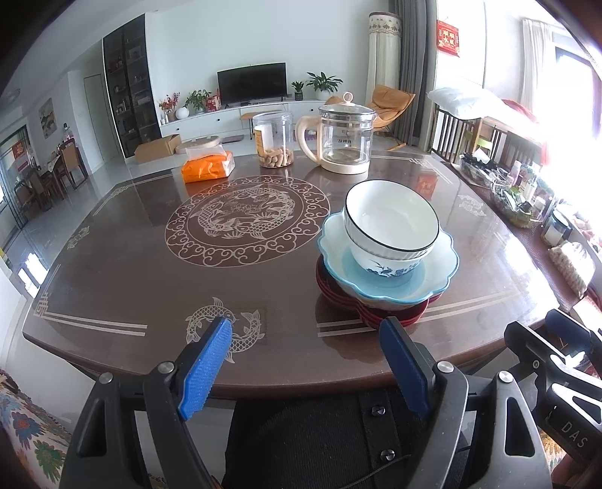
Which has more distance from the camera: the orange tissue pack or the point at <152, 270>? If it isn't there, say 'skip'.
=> the orange tissue pack
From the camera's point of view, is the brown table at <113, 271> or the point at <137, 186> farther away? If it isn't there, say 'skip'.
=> the point at <137, 186>
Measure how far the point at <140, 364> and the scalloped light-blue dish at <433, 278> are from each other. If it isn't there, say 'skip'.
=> 15.8 inches
